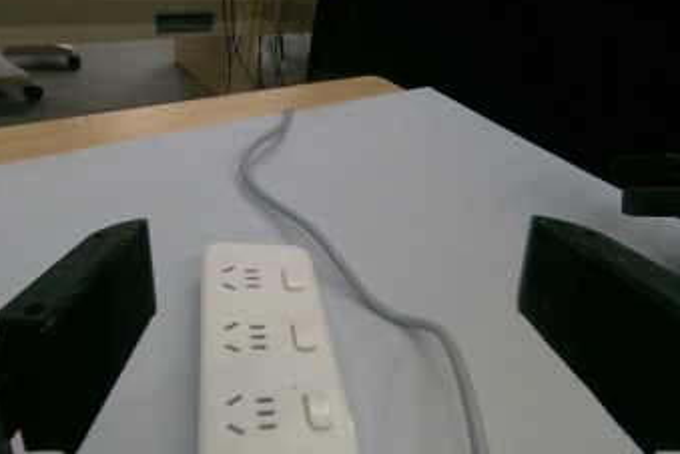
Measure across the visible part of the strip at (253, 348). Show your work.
Real size ≈ 6.9 cm
Endpoints: (201, 348), (331, 348)
Size in pixels = 331 - 201 = 130 px
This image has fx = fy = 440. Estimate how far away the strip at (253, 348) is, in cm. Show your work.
Depth = focal length · real size / size in pixels = 440 · 6.9 / 130 = 23.4 cm
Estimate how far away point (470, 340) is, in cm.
29.4
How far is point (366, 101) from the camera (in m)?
0.594
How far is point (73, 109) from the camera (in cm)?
161.4
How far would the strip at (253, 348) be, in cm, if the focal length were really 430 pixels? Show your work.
Depth = focal length · real size / size in pixels = 430 · 6.9 / 130 = 22.8 cm
